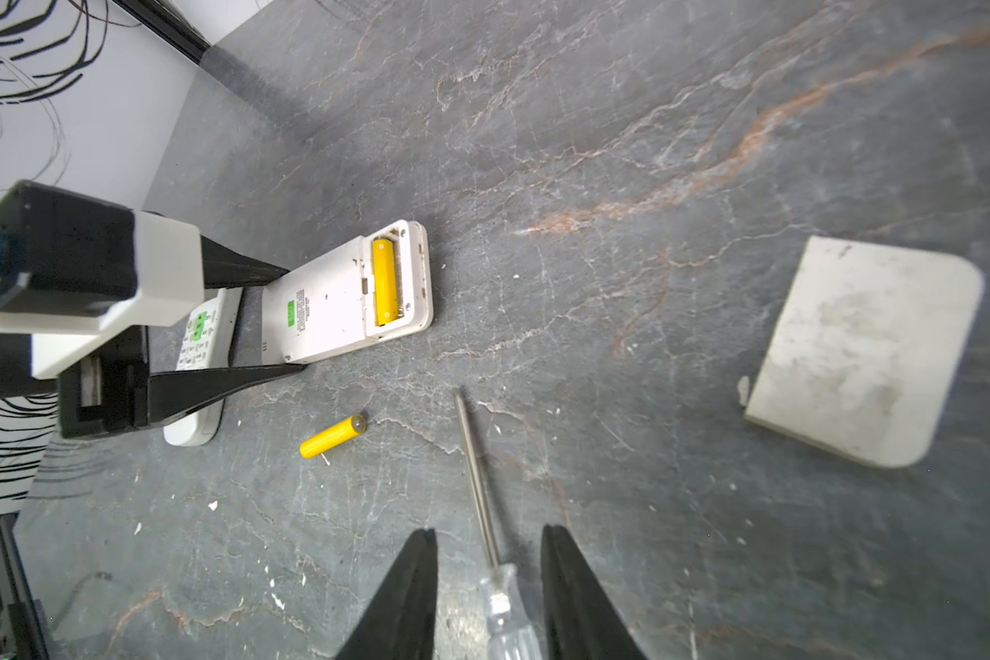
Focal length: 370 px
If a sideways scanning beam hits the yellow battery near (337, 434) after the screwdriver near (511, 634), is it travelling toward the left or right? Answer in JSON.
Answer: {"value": "left"}
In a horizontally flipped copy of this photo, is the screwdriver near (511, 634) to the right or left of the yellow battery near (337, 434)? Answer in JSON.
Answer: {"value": "left"}
